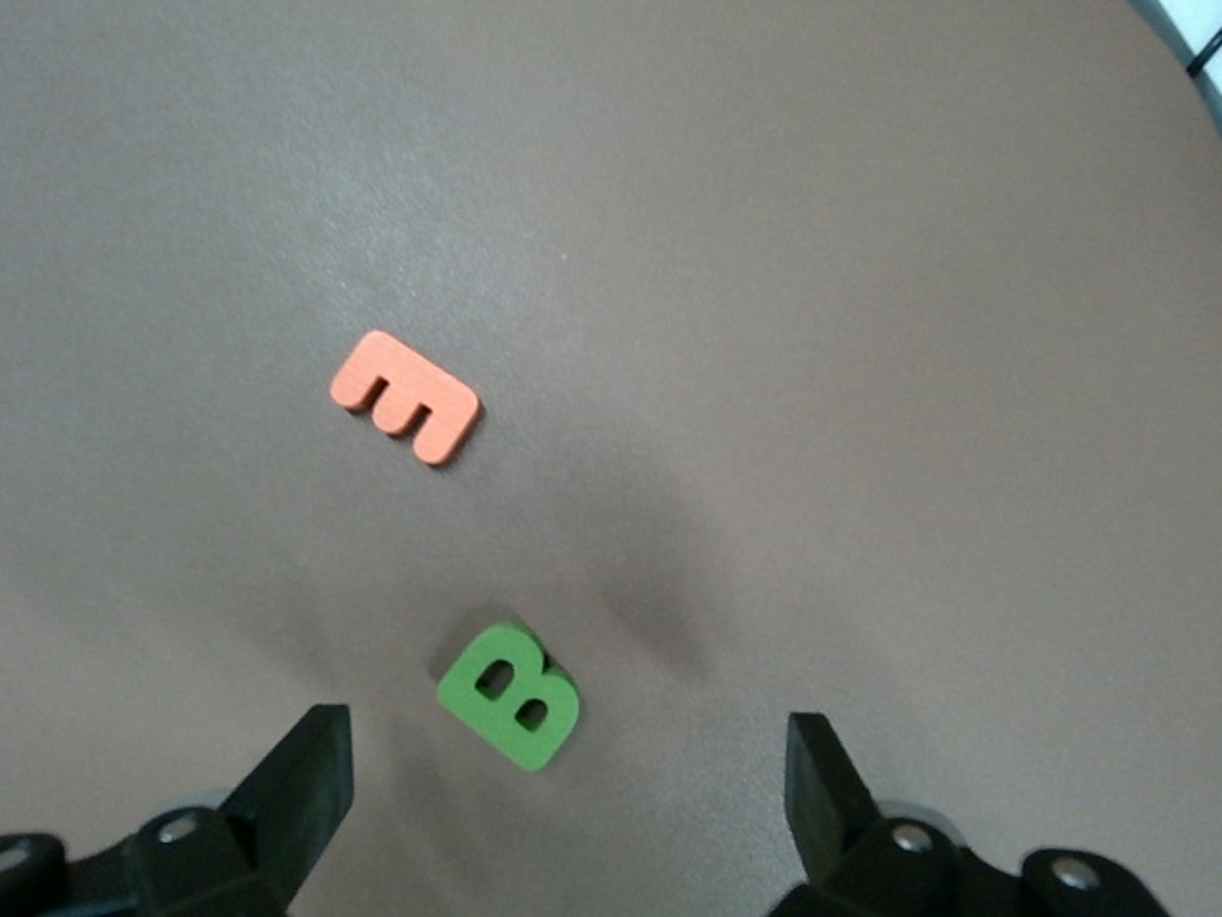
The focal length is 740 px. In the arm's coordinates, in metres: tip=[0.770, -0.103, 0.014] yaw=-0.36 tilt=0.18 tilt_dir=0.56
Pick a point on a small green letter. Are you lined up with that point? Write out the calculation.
Small green letter: pixel (524, 717)
Spot straight below the gripper: (568, 733)
Offset right in the image ≈ -0.011 m
Offset up in the image ≈ 0.002 m
Image right, in the arm's axes = (cos(yaw), sin(yaw)) = (cos(-0.36), sin(-0.36)) = (0.936, -0.352)
Image up, in the arm's axes = (-sin(yaw), cos(yaw)) = (0.352, 0.936)
Move = offset right × image right + offset up × image up = -0.011 × (0.936, -0.352) + 0.002 × (0.352, 0.936) = (-0.010, 0.006) m
Target = tip + move = (0.770, -0.103) + (-0.010, 0.006) = (0.760, -0.097) m
Distance to move = √((-0.010)² + 0.006²) = 0.012 m
Lined up (within 0.02 m)? 0.012 < 0.02, so yes
